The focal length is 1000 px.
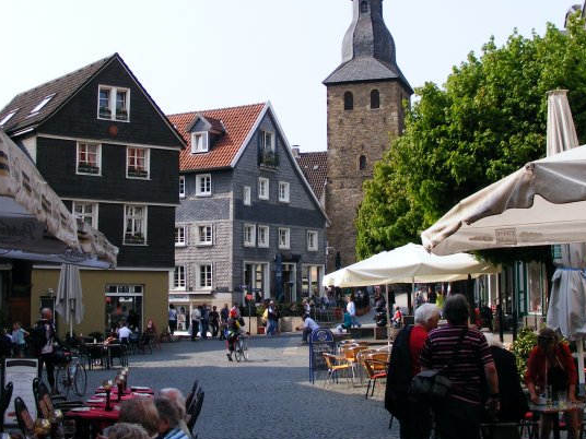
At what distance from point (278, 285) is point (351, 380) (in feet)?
126

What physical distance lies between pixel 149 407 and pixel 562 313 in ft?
17.8

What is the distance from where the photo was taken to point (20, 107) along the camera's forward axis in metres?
49.4

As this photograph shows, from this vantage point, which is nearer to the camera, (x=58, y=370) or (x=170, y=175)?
(x=58, y=370)

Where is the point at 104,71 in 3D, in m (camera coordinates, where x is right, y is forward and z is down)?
(-8.60, 45.20, -6.75)

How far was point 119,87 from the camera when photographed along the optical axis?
150ft

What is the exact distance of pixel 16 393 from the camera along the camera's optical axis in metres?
13.7

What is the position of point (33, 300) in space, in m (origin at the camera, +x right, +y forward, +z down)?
(-11.01, 42.30, 3.46)

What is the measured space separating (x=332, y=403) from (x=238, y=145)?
40.5 metres

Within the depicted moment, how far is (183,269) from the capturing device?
195 feet

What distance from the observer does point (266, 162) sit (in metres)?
60.2

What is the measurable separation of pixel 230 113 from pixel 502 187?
53818 millimetres

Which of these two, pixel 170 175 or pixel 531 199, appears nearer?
pixel 531 199

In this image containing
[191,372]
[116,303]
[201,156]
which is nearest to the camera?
[191,372]

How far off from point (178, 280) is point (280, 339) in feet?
48.2

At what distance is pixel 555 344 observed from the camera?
10207mm

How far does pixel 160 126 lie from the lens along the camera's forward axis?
4692 cm

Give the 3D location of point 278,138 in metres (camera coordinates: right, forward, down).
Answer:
(-0.91, 61.73, -5.03)

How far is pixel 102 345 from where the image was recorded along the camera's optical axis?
96.0ft

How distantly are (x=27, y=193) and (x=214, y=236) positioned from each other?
52.6 m

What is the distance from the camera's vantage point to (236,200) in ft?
189

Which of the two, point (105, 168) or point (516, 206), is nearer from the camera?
point (516, 206)

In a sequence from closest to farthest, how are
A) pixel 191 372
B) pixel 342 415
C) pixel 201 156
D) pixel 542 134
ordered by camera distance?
pixel 342 415
pixel 542 134
pixel 191 372
pixel 201 156
